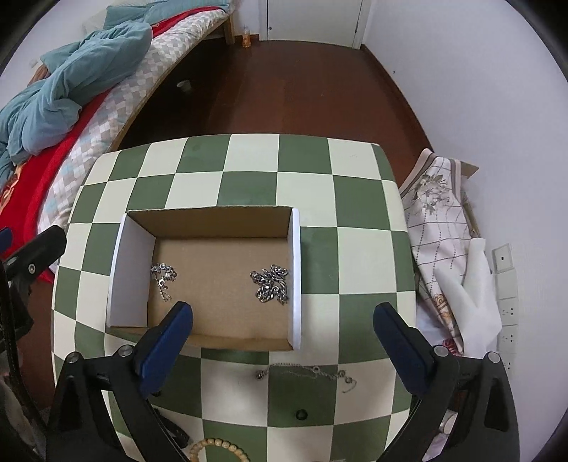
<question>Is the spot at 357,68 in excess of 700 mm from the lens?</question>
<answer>Yes.</answer>
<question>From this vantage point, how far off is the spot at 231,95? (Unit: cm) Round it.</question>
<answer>Looks like 102 cm.</answer>
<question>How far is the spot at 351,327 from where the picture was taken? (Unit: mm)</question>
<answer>The depth is 225 mm.</answer>
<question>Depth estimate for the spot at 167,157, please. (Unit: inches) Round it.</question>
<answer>Close to 12 in.</answer>
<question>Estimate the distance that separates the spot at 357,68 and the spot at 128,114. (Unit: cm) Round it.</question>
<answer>roughly 162 cm</answer>
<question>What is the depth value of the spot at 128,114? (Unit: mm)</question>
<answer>Maybe 413 mm.</answer>
